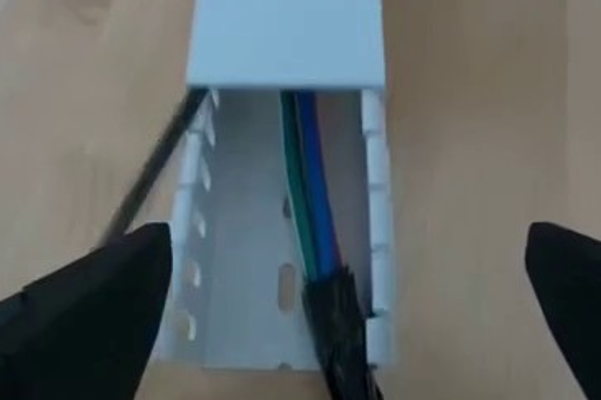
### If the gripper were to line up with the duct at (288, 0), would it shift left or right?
The duct at (288, 0)? left.

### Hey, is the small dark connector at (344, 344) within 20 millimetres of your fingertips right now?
Nope.

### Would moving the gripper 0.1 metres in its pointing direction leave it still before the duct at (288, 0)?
Nope.

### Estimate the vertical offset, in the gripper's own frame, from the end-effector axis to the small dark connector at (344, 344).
Go 42 millimetres down.

